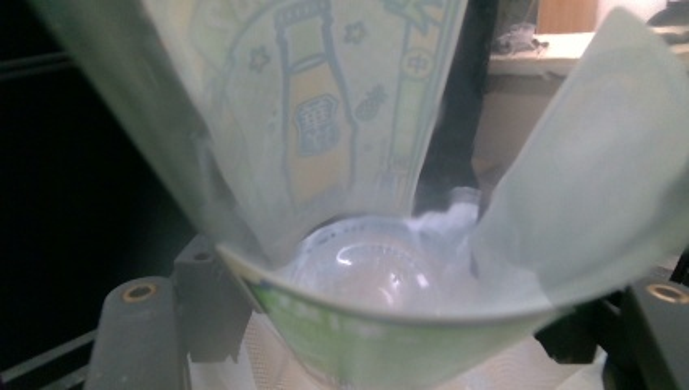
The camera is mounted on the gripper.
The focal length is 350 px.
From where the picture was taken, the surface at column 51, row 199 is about 92.3cm away.
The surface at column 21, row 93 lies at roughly 84.6cm from the camera.
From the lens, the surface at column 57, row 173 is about 92.0cm away.
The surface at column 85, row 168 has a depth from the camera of 95.9cm.
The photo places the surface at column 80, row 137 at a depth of 93.7cm.
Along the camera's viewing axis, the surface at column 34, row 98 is 86.2cm out.
